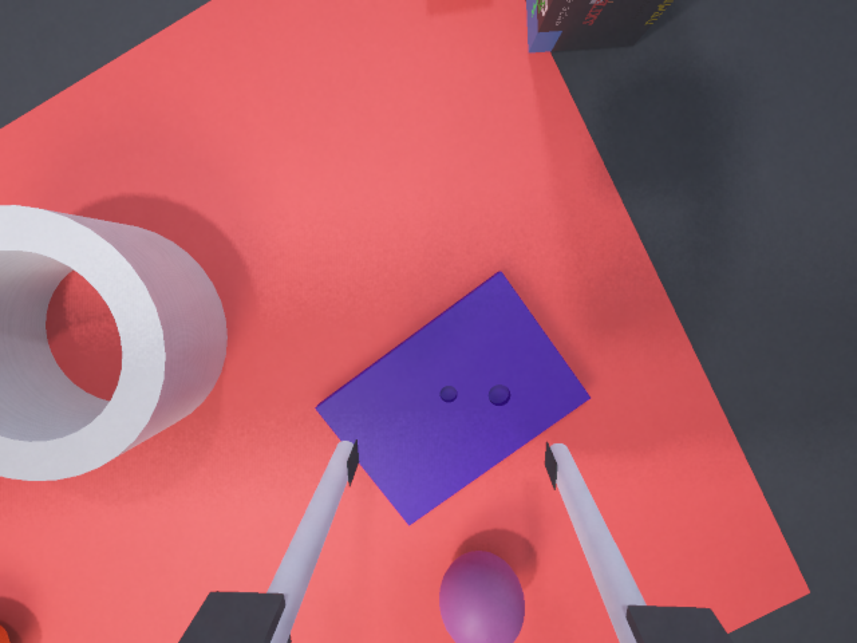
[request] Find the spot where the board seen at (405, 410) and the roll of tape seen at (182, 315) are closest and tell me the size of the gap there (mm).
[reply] 53
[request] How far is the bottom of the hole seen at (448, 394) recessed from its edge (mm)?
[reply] 4
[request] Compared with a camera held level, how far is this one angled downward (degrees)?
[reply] 84
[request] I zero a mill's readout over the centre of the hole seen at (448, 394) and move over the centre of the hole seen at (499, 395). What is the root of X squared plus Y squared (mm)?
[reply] 26
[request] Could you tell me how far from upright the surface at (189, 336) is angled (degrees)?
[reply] 0
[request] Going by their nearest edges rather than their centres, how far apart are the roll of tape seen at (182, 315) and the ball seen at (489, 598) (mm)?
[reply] 153
